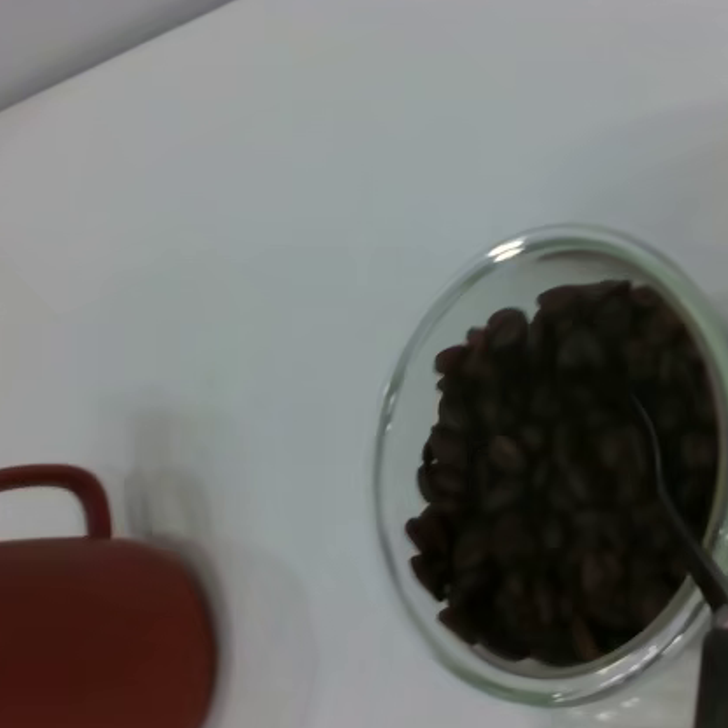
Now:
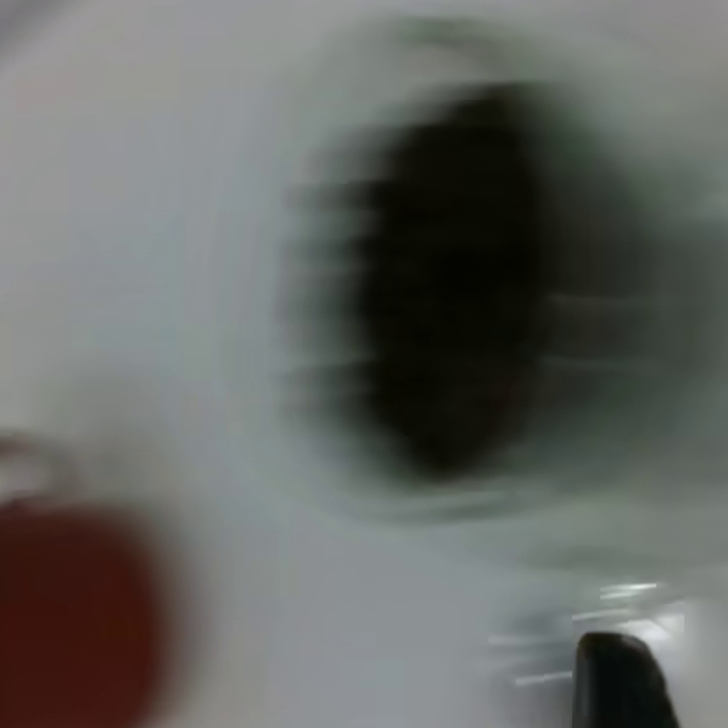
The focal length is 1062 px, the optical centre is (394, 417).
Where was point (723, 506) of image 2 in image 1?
out of view
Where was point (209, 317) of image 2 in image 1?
[278, 384]
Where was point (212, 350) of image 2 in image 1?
[280, 417]
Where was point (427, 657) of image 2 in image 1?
out of view
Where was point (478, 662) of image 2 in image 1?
out of view
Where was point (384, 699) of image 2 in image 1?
out of view
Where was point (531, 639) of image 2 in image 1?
out of view
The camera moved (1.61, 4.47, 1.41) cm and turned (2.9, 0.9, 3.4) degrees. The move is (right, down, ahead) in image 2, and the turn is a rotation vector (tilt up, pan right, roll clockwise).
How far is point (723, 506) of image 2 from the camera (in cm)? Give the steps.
In image 1: out of view, so can't triangulate
Estimated depth ≈ 22.6 cm
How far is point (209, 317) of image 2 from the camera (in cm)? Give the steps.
In image 1: (278, 384)
Lens distortion: small
With the camera's turn undone = (278, 384) rotated by (-2.9, -0.9, -3.4) degrees = (261, 445)
Disparity in y = 445 − 317 = 128 px
Pixels from centre = 445 − 417 = 28 px
Depth = (focal length × move down − pixels from centre × move ahead) ÷ disparity = (1062 × 4.47 − 28 × 1.41) ÷ 128 = (4747.14 − 39.48) ÷ 128 = 4707.66 ÷ 128 = 36.8 cm
